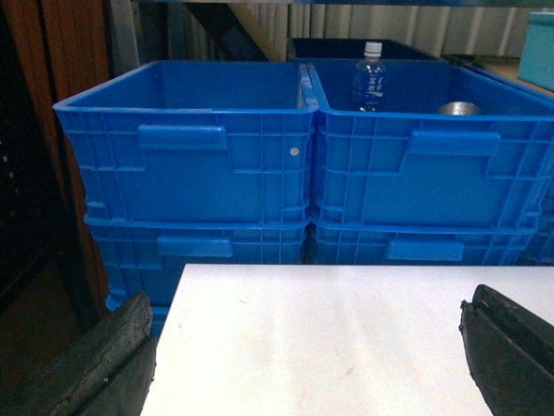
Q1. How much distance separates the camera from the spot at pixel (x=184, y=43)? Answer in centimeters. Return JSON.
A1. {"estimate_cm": 106.3}

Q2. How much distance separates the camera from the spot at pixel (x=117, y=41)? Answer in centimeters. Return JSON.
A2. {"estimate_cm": 72.5}

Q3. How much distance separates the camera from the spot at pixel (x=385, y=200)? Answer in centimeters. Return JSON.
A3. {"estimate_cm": 49.8}

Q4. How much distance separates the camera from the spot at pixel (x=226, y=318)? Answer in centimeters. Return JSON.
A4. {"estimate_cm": 43.7}

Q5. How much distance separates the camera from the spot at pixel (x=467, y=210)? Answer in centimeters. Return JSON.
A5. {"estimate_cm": 50.3}

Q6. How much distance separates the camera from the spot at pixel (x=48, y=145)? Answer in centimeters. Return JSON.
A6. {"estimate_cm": 87.4}

